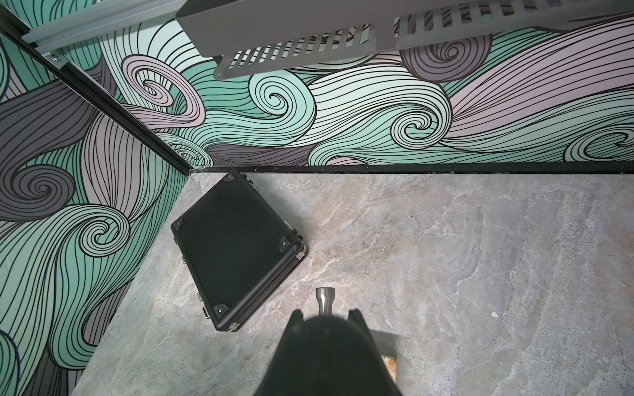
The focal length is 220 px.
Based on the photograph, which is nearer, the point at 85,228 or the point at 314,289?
the point at 314,289

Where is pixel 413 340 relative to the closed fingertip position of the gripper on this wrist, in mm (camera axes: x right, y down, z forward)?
(146, 167, 264)

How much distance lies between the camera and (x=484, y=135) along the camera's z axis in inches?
17.55

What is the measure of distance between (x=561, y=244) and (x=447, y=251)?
175 mm

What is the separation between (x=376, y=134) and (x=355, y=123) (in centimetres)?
5.3

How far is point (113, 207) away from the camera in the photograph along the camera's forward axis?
1.960 feet

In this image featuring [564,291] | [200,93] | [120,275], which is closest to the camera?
[564,291]

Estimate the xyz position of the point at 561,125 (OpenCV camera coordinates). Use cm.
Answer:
(42.5, -11.7, 39.6)

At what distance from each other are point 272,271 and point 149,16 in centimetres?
43.8

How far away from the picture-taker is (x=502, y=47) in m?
0.320

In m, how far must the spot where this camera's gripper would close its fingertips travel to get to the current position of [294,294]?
0.377

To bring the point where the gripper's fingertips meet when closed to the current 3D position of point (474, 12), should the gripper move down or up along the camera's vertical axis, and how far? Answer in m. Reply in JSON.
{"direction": "up", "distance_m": 0.191}

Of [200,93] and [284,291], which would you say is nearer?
[284,291]

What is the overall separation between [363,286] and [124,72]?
0.672 m

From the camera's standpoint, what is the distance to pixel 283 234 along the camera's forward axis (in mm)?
454

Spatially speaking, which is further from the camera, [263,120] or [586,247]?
[263,120]

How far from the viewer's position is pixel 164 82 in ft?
1.635

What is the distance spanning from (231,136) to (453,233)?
22.43 inches

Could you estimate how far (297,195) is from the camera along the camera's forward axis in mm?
568

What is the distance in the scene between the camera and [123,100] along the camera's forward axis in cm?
57.2

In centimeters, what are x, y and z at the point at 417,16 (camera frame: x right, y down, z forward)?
(8.5, -15.0, 19.9)

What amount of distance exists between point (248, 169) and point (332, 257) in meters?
0.392

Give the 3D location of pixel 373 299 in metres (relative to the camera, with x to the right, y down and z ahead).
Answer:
(0.093, 0.175, 0.402)

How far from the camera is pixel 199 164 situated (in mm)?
754

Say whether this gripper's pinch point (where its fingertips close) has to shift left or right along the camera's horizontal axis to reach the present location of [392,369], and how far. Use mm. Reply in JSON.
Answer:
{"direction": "right", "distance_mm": 105}

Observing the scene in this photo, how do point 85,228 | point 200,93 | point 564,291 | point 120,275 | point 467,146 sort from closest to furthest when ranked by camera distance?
point 564,291 < point 467,146 < point 200,93 < point 85,228 < point 120,275

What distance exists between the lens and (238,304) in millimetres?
410
